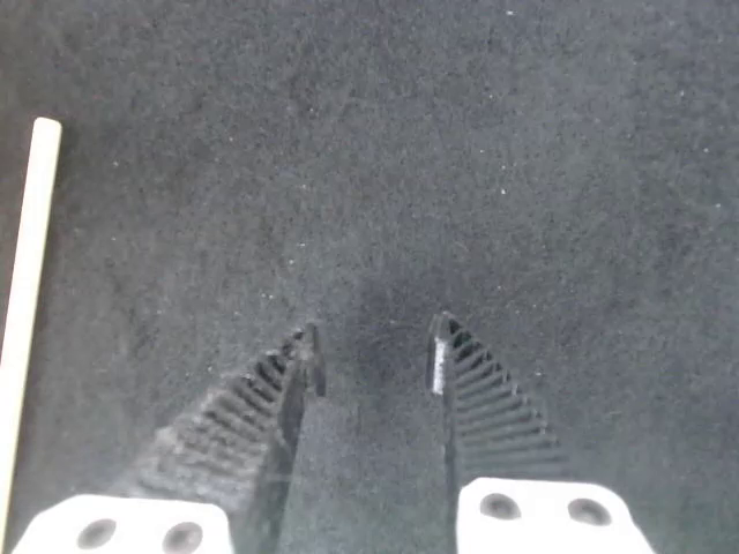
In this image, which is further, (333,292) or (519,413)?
(333,292)

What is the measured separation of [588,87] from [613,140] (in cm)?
1.5

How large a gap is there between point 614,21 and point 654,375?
0.090 meters

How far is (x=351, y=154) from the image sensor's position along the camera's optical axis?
134 mm

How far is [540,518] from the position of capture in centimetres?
7.4

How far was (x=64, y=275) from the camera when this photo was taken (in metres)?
0.139

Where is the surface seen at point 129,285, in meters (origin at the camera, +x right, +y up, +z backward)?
(-0.061, -0.004, -0.139)

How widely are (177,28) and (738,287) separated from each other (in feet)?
0.514

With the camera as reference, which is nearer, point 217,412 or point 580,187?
point 217,412

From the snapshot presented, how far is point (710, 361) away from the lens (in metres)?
0.136

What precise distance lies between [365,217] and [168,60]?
0.208 ft

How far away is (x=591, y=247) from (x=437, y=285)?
0.040 metres

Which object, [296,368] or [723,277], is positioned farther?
[723,277]

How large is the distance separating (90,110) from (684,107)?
14.9 centimetres

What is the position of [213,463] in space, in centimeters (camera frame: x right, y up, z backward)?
(-2.5, -3.2, -8.7)

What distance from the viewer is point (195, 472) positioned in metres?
0.085

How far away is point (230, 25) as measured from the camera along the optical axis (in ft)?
0.433

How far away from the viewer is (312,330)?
130mm

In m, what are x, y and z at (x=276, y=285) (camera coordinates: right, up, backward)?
(-0.023, -0.004, -0.138)

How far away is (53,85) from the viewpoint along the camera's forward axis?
0.135 m

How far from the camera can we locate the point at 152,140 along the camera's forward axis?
135 millimetres
